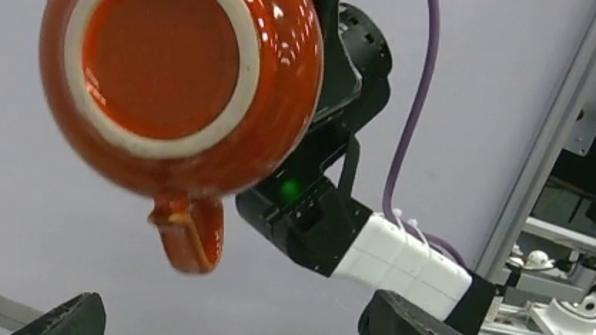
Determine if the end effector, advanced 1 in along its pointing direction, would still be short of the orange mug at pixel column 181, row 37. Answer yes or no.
yes
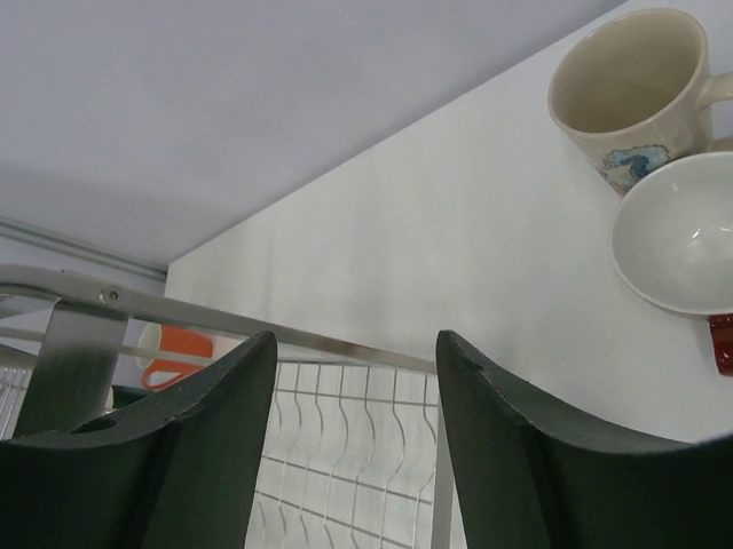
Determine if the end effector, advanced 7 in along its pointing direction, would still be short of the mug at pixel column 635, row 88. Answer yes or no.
yes
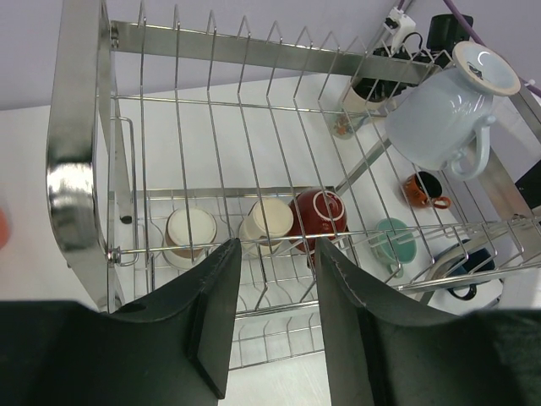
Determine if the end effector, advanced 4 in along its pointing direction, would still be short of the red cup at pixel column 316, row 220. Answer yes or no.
yes
